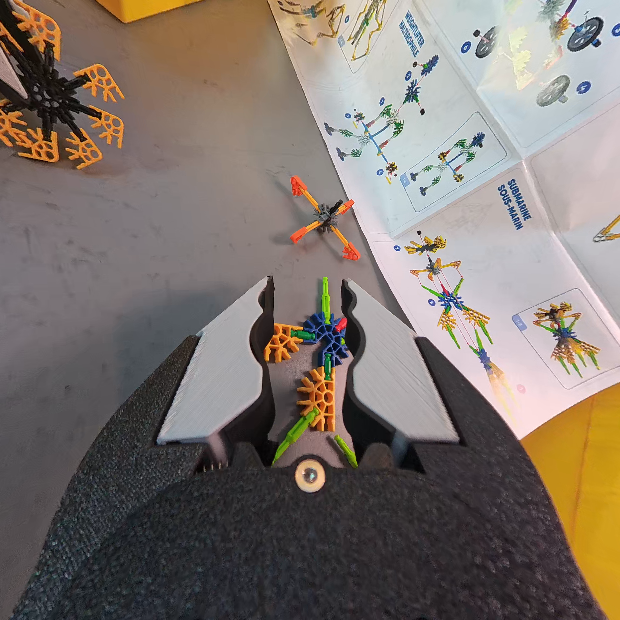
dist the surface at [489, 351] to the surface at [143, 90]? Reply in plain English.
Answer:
Looks like 31.8 cm.
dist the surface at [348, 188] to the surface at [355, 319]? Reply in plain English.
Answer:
Looks like 18.8 cm.
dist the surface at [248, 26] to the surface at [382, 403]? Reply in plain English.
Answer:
Looks like 37.1 cm.
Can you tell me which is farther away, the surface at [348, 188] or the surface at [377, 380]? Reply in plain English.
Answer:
The surface at [348, 188], it's more distant.
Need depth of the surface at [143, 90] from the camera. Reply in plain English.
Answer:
Somewhere near 17.8 cm.
